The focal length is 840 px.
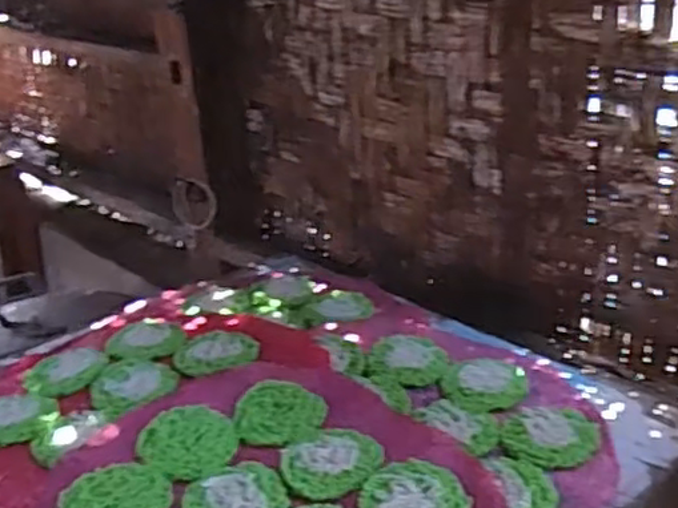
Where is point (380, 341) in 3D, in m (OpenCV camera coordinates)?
(0.043, 0.090, 0.860)

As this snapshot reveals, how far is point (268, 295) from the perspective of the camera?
3.227 ft

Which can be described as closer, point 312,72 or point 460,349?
point 460,349

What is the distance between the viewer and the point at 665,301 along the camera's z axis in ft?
3.121

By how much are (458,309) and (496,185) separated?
0.214m

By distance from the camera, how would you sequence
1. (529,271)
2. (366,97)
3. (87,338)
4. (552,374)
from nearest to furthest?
(552,374)
(87,338)
(529,271)
(366,97)

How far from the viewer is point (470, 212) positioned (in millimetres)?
1111

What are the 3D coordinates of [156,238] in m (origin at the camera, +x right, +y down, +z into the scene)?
(-0.383, -0.032, 1.775)

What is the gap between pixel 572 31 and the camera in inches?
35.48

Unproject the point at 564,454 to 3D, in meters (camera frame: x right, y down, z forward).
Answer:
(0.187, 0.167, 0.688)

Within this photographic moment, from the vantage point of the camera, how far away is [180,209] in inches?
57.00

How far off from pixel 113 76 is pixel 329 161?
2.034 ft

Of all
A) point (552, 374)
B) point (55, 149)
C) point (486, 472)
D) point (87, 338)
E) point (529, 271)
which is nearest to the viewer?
point (486, 472)

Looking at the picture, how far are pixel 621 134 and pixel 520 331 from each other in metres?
0.332

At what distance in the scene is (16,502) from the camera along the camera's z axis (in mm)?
667

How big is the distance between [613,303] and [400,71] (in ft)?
1.345

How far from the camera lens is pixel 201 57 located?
133.6 centimetres

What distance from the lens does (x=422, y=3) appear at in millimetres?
1043

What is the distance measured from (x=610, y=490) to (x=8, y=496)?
1.559 ft

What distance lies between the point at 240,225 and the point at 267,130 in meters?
0.185

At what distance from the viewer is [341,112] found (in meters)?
1.229

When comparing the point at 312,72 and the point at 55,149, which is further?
the point at 55,149

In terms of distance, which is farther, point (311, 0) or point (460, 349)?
point (311, 0)
